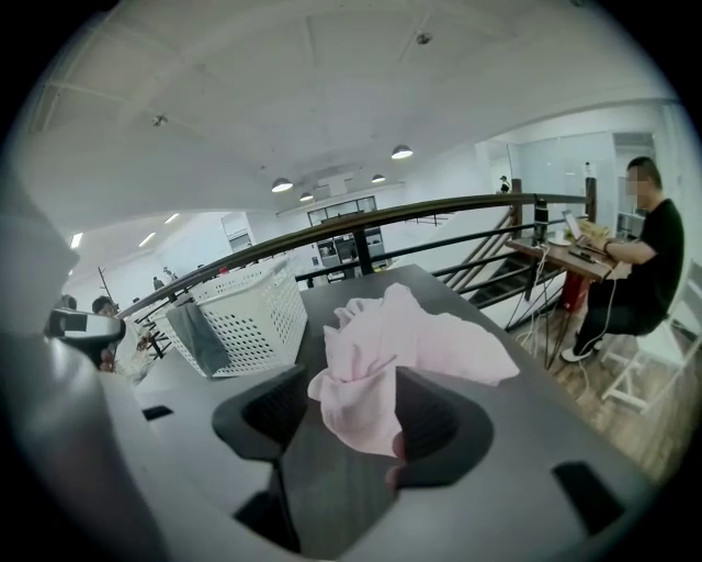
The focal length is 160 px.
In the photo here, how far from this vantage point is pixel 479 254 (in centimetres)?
234.5

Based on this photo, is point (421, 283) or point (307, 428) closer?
point (307, 428)

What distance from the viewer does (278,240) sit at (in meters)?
0.79

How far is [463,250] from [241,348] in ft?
9.78

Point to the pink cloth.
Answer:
[357,394]

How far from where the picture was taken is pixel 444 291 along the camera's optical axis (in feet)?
1.60

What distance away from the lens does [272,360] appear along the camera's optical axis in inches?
12.36

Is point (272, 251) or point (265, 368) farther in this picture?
point (272, 251)

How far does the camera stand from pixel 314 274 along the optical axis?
0.92 metres

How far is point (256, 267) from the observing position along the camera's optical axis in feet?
1.56

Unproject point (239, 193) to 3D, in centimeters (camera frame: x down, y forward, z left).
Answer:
(-240.2, 354.7, 297.3)

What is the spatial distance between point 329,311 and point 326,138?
188.83 inches

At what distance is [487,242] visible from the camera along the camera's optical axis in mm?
2328

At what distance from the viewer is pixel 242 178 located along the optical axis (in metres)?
3.43

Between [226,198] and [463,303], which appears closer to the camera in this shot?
[463,303]

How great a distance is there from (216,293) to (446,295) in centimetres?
76.2

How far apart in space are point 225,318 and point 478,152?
489.2 cm

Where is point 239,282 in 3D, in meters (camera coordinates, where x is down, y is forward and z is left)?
(-0.008, 0.483, 0.371)
